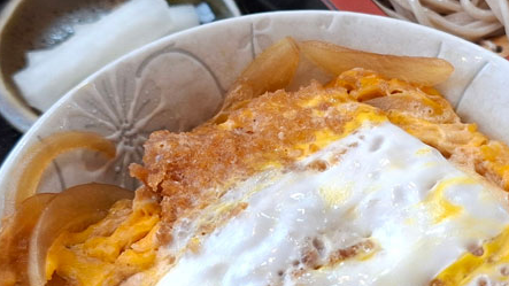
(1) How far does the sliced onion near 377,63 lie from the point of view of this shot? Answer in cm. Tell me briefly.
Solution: The z-distance from the camera to the sliced onion near 377,63 is 28.7 centimetres.
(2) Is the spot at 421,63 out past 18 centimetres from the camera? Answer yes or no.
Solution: Yes
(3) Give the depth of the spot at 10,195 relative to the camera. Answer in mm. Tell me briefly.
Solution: The spot at 10,195 has a depth from the camera of 258 millimetres.
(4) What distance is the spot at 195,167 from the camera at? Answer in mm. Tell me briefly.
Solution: From the viewpoint of this photo, the spot at 195,167 is 269 millimetres away.
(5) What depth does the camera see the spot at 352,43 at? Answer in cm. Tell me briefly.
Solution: The depth of the spot at 352,43 is 28.8 centimetres.
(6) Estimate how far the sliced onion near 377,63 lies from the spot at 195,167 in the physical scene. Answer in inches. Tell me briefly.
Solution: The spot at 195,167 and the sliced onion near 377,63 sit about 2.0 inches from each other.
